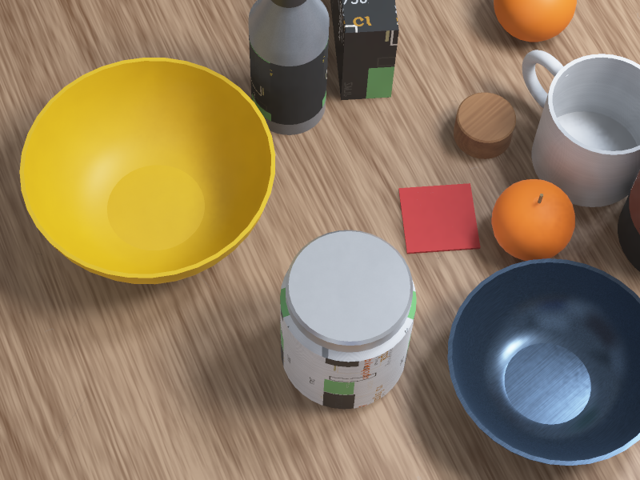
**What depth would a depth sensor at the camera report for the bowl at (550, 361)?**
Approx. 0.988 meters

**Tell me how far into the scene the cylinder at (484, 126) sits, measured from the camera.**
Approx. 1.050 meters

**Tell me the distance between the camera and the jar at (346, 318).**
Approx. 0.881 meters

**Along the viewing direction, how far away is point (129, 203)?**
Approx. 1.039 meters

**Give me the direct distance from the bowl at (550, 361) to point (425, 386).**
Approx. 0.091 meters

